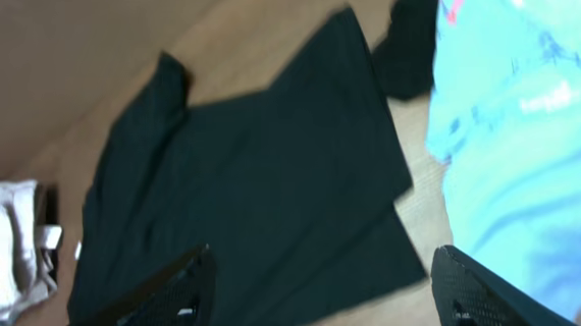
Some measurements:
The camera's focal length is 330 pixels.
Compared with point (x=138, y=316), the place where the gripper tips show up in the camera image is higher.
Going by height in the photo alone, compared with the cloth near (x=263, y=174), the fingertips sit lower.
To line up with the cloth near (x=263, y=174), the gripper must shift left.
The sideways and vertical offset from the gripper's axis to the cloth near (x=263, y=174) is 0.090 m left and 0.175 m down.
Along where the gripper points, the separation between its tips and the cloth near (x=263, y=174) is 0.350 m.
